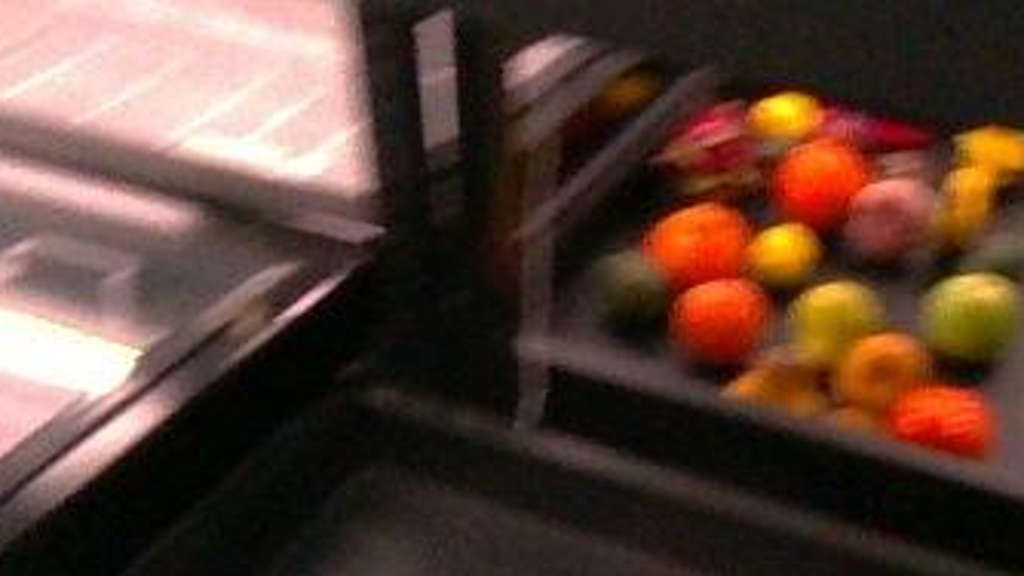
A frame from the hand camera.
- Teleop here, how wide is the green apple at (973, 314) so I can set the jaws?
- 9.0 cm
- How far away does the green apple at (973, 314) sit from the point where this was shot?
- 117.0 cm
